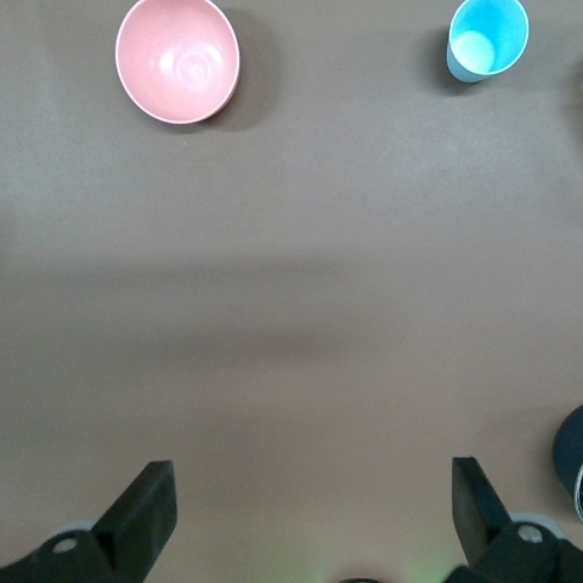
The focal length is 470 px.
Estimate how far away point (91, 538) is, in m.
0.108
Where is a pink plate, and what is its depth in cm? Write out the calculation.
Location: (177, 60)
Opposite edges: (115, 61), (239, 61)
Size in pixels = 239 - 115 = 124 px
True size: about 13.2 cm
Depth = focal length * true size / size in pixels = 470 * 13.2 / 124 = 50.0 cm
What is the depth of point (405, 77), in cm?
54.0
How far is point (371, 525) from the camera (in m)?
0.663
